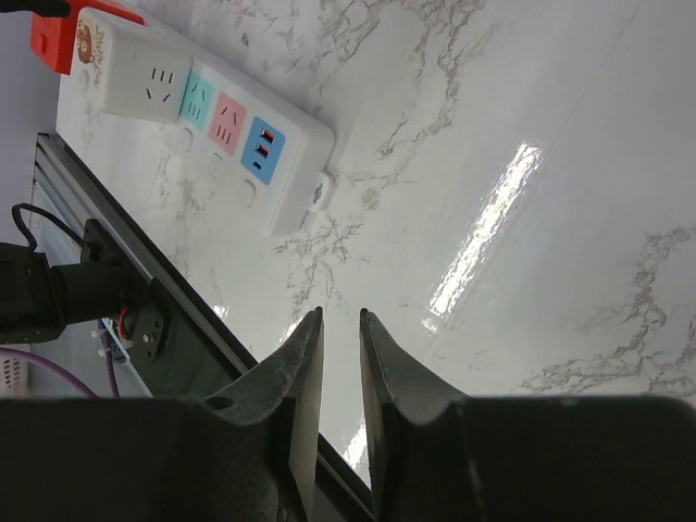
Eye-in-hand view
How far does the arm still need to advance before the fingertips are even with the blue USB outlet located at (264, 146)? [cm] Reply in plain English. -> For the fingertips to be even with the blue USB outlet located at (264, 146), the arm must advance 15.0 cm.
Which way, and how far, should the hand shift sideways to be centered on the pink outlet located at (228, 116)? [cm] Reply in plain English. -> With respect to the gripper tips, the lateral displacement of the pink outlet located at (228, 116) is 7.7 cm left.
Along the direction of approach, how far does the pink outlet located at (228, 116) lie ahead of the tips? [cm] Reply in plain English. -> Along the gripper's pointing direction, the pink outlet located at (228, 116) lies ahead of the fingertips by 18.2 cm.
The blue USB outlet located at (264, 146), relative to the gripper: left side or right side? Reply in plain English. -> The blue USB outlet located at (264, 146) lies to the gripper's left.
